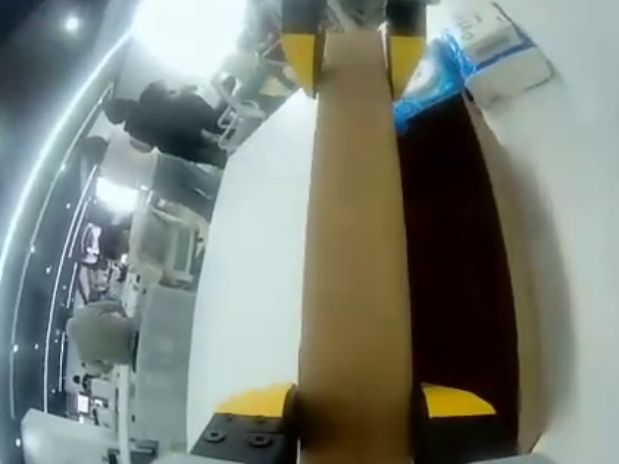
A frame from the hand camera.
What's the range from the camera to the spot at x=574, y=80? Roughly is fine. Approximately 22 centimetres
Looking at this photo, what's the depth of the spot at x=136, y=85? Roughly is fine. Approximately 302 centimetres
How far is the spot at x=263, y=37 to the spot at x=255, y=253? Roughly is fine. Approximately 238 centimetres
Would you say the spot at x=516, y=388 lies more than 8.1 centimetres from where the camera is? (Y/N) Y
